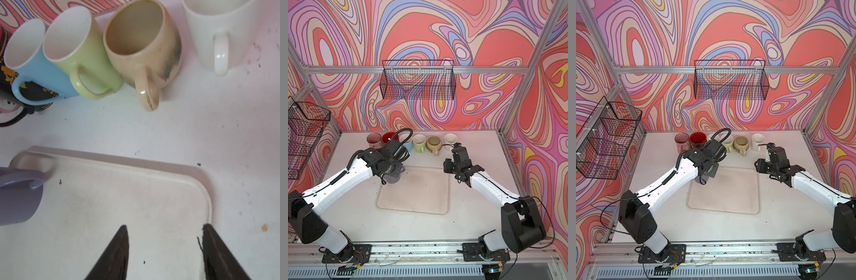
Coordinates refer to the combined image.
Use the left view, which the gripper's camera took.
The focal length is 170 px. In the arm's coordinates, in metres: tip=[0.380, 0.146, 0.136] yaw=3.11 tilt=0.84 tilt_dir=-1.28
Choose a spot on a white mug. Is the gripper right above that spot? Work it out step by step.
White mug: pixel (220, 28)
Spot straight below the gripper: (194, 213)
Error right in the picture ≈ 0.050 m
Error up in the picture ≈ 0.164 m
Picture right, in the arm's axes = (cos(yaw), sin(yaw)) = (cos(3.11), sin(3.11)) = (-1.000, 0.032)
Picture up, in the arm's axes = (-sin(yaw), cos(yaw)) = (-0.032, -1.000)
Move = error right × picture right + error up × picture up = 0.050 × (-1.000, 0.032) + 0.164 × (-0.032, -1.000) = (-0.055, -0.162) m
Target = tip + move = (0.380, 0.146) + (-0.055, -0.162) = (0.325, -0.016) m
Length of the move = √((-0.055)² + (-0.162)²) = 0.171 m
Lined up (within 0.02 m)? 0.171 ≥ 0.02, so no
